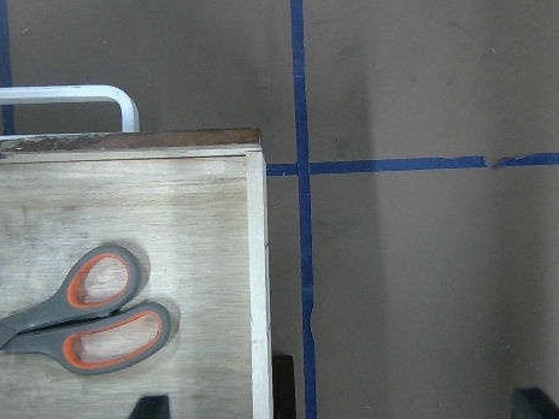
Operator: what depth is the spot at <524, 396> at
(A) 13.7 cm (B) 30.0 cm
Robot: A
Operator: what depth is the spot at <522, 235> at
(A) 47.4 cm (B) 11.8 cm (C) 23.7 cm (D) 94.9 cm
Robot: A
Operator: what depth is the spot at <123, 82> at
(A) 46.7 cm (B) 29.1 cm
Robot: A
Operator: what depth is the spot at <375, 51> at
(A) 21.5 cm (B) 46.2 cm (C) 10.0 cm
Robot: B
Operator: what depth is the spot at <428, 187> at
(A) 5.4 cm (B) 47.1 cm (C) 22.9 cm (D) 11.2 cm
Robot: B
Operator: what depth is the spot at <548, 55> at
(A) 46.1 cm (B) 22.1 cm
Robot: A
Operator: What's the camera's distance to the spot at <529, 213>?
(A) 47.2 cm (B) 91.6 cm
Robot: A
